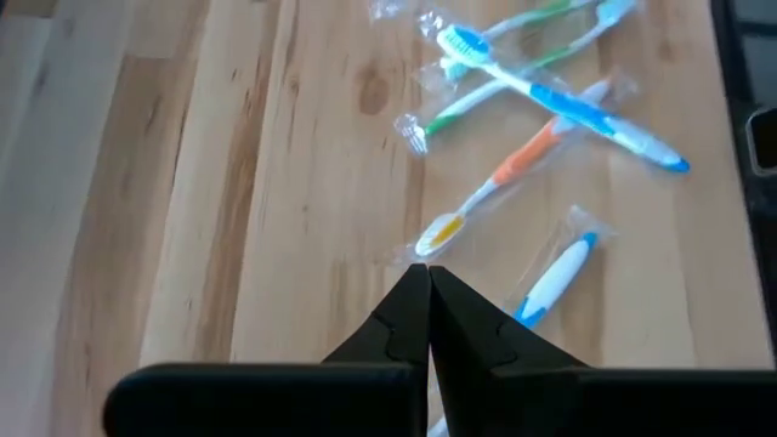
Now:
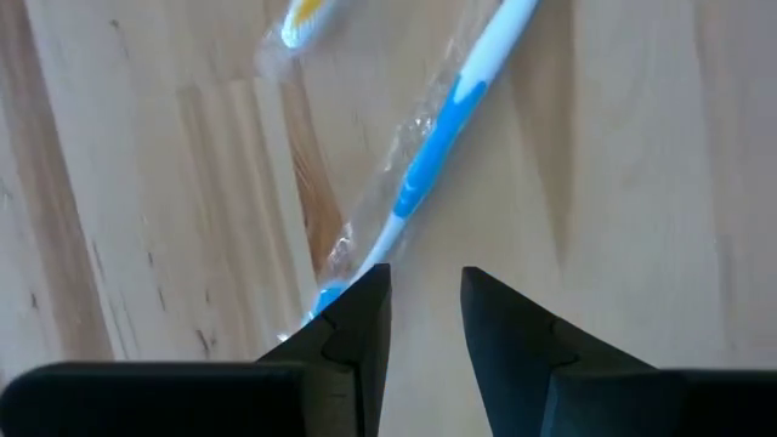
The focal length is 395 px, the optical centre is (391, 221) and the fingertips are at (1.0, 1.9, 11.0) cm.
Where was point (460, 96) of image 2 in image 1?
[527, 314]
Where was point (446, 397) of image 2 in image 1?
out of view
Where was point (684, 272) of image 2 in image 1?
out of view
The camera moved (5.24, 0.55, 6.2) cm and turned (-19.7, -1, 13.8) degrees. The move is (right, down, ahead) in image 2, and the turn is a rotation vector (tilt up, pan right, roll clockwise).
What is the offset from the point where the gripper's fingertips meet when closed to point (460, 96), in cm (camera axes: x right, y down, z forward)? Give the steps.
In image 1: (527, 314)
Lens distortion: small
With the camera's turn undone = (527, 314) rotated by (19.7, 1, -13.8) degrees = (536, 142)
Parallax in x = 536 - 460 = 76 px
Pixels from centre = 536 - 391 = 145 px
Depth = (focal length × move right - pixels from centre × move ahead) / parallax = (395 × 5.24 - 145 × 6.2) / 76 = (2069.8 - 899) / 76 = 1170.8 / 76 = 15.4 cm
Right of the camera = (x - centre x) × depth / focal length = (460 - 391) × 15.4 / 395 = 2.7 cm
Down from the camera = (y - centre y) × depth / focal length = (96 - 221) × 15.4 / 395 = -4.9 cm
From the fingertips = (right, down, depth) - fingertips = (2.7, -4.9, 15.4) - (1.0, 1.9, 11.0) = (1.7, -6.8, 4.4) cm
Between the fingers? no
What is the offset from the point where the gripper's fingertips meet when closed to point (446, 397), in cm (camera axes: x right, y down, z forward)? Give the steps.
In image 1: out of view, so can't triangulate
Depth by eye ≈ 17.0 cm
Right of the camera = (x - centre x) × depth / focal length = (446 - 391) × 17.0 / 395 = 2.4 cm
Down from the camera = (y - centre y) × depth / focal length = (397 - 221) × 17.0 / 395 = 7.6 cm
From the fingertips = (right, down, depth) - fingertips = (2.4, 7.6, 17.0) - (1.0, 1.9, 11.0) = (1.4, 5.7, 6.0) cm
Between the fingers? no
